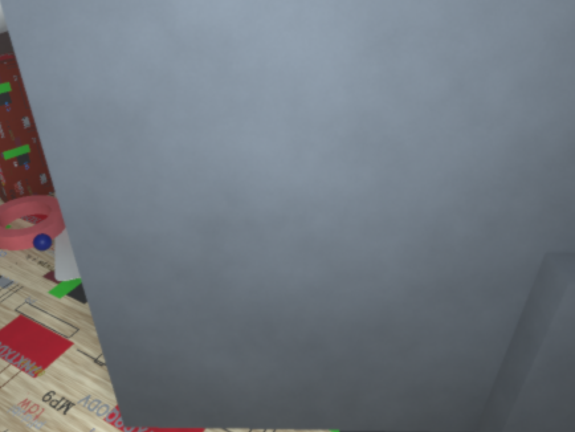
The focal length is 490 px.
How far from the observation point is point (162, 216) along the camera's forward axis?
0.823 ft

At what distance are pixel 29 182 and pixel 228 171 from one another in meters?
0.688

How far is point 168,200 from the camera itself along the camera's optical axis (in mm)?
245

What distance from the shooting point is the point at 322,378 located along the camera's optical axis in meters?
0.325

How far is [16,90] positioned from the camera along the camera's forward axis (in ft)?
2.375

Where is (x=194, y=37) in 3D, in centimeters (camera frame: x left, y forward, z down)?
(3.9, 20.1, -7.4)

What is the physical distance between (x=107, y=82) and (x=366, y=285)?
6.76 inches

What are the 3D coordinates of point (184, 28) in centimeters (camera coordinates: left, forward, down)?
(4.2, 19.9, -7.7)

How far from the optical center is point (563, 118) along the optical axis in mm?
224

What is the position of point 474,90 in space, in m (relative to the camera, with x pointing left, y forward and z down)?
(-0.081, 0.216, -0.054)

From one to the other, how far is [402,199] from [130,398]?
0.232m

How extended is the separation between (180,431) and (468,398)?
279 mm

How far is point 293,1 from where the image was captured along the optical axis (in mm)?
194

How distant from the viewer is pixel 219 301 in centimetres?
28.5

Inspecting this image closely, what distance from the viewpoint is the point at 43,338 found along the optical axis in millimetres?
566

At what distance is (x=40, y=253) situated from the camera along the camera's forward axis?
27.43 inches
